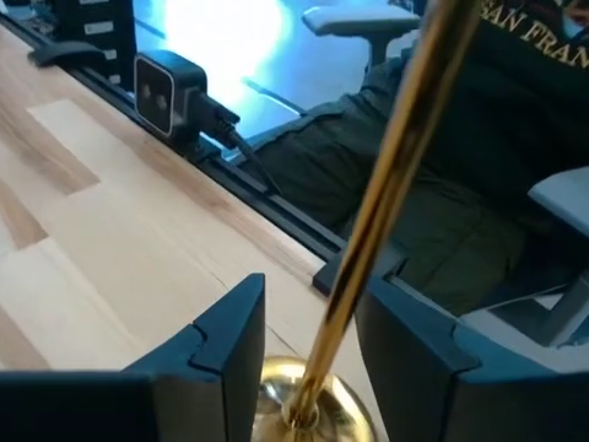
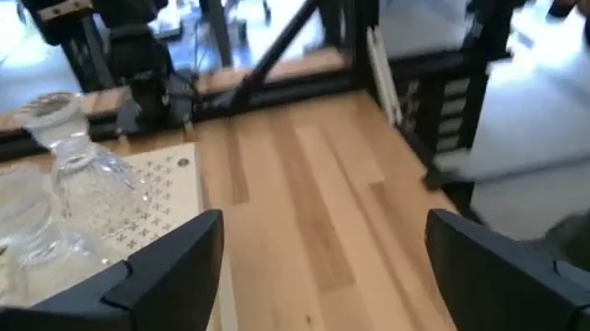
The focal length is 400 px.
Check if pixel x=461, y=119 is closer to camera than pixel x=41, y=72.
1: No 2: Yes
2: Yes
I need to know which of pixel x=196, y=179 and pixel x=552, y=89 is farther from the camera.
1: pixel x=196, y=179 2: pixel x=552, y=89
2: pixel x=552, y=89
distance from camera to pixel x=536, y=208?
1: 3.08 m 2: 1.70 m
2: 1.70 m
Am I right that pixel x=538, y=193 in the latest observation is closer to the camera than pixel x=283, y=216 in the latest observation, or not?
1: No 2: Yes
1: No
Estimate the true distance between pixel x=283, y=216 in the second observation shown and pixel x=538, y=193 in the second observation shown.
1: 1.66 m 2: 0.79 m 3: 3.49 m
1: 1.66 m
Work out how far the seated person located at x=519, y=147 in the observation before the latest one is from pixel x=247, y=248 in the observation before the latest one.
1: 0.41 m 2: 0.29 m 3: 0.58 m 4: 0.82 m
3: 0.58 m
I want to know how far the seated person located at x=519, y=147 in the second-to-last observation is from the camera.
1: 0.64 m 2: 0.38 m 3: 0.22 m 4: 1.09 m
1: 0.64 m
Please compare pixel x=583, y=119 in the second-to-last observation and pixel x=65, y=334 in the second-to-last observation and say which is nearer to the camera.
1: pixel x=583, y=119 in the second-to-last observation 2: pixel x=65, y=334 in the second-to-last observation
2: pixel x=65, y=334 in the second-to-last observation
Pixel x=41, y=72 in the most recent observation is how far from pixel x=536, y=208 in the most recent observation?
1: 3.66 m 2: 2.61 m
1: 3.66 m
